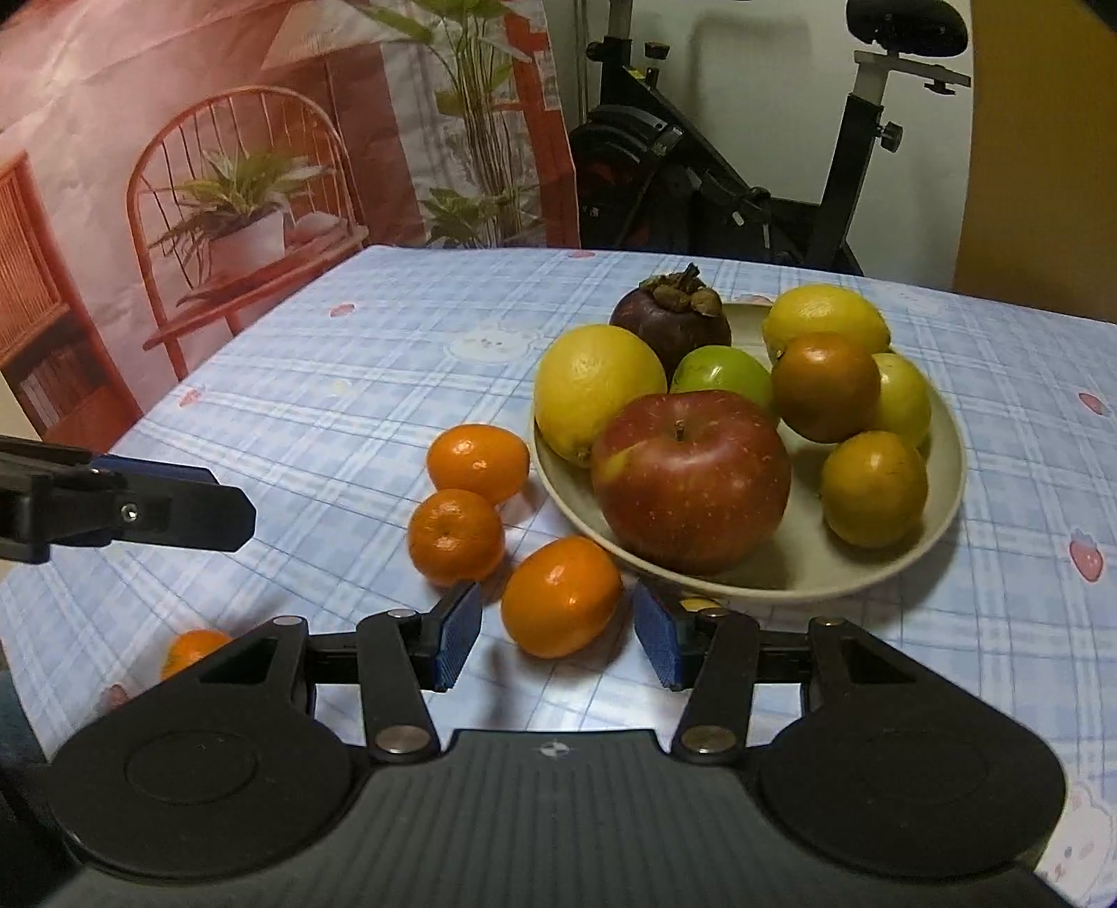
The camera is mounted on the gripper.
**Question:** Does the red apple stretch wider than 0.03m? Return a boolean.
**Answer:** true

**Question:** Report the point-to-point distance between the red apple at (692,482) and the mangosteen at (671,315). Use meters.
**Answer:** 0.110

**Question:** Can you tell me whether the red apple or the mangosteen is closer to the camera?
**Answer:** red apple

